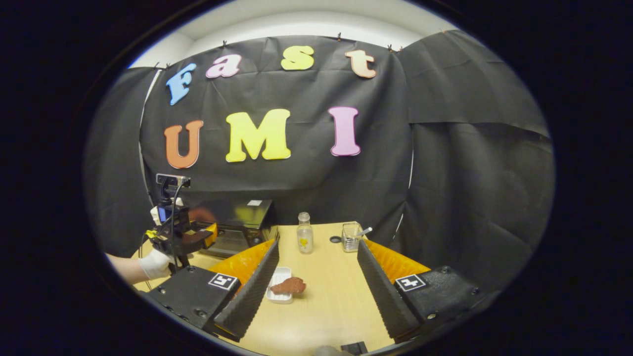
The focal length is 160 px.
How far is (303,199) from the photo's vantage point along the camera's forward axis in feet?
2.79

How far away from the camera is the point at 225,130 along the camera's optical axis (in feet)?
2.36

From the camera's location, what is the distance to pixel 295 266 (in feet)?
1.57

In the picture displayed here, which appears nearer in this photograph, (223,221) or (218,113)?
(223,221)

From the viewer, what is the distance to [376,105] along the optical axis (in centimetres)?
77.3

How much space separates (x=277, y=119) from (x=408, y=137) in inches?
30.67

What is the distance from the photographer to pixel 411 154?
0.85m

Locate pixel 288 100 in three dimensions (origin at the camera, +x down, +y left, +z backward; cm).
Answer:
(-50.1, 15.4, -74.2)

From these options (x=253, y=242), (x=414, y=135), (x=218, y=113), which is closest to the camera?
(x=253, y=242)

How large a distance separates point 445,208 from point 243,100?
4.101ft

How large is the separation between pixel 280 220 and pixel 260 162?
14.88 inches

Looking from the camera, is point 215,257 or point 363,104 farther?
point 363,104

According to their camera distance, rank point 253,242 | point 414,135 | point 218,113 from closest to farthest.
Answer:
1. point 253,242
2. point 218,113
3. point 414,135

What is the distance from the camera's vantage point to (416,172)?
81.4 cm

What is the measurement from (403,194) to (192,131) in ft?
4.45

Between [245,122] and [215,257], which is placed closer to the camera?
[215,257]

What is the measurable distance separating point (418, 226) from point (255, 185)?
977 mm

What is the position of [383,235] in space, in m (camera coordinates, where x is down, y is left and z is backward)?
(0.408, -0.451, -0.956)

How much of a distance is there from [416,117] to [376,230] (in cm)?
84.5

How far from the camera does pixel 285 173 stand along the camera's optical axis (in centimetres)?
81.4

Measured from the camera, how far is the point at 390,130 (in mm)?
816

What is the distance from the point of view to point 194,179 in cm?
73.0

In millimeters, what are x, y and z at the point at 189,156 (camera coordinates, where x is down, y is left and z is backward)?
(-169, 751, -701)
